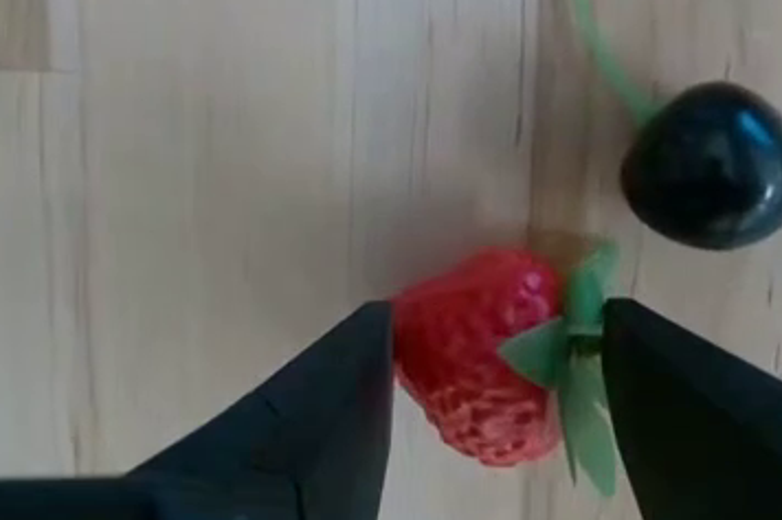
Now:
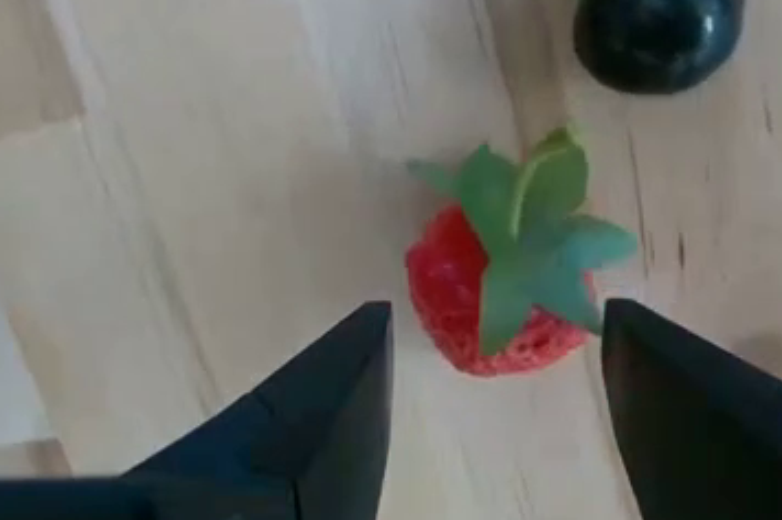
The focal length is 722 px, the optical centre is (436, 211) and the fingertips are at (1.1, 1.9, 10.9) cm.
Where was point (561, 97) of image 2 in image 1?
[580, 214]
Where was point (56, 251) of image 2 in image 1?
out of view
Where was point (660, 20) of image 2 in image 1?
[718, 172]
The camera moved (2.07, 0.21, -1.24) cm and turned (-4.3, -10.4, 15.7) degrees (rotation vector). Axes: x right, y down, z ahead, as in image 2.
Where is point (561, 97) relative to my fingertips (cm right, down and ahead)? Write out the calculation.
Same point in image 1: (580, 214)
Lens distortion: small
With the camera's turn undone = (580, 214) rotated by (4.3, 10.4, -15.7) degrees = (710, 99)
Parallax in x = 710 - 561 = 149 px
Pixels from centre = 710 - 436 = 274 px
Depth = (focal length · move right - pixels from centre · move ahead) / parallax = (722 · 2.07 - 274 · (-1.24)) / 149 = (1494.54 - (-339.76)) / 149 = 1834.3 / 149 = 12.3 cm
Right of the camera = (x - centre x) · depth / focal length = (561 - 436) · 12.3 / 722 = 2.1 cm
Down from the camera = (y - centre y) · depth / focal length = (97 - 211) · 12.3 / 722 = -1.9 cm
From the fingertips = (right, down, depth) - fingertips = (2.1, -1.9, 12.3) - (1.1, 1.9, 10.9) = (1.0, -3.8, 1.4) cm
Between the fingers? no
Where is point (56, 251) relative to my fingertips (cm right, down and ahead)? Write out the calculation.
Same point in image 1: out of view, so can't triangulate
Estimated depth ≈ 14.7 cm
Right of the camera = (x - centre x) · depth / focal length = (56 - 436) · 14.7 / 722 = -7.7 cm
Down from the camera = (y - centre y) · depth / focal length = (251 - 211) · 14.7 / 722 = 0.8 cm
From the fingertips = (right, down, depth) - fingertips = (-7.7, 0.8, 14.7) - (1.1, 1.9, 10.9) = (-8.8, -1.1, 3.8) cm
Between the fingers? no
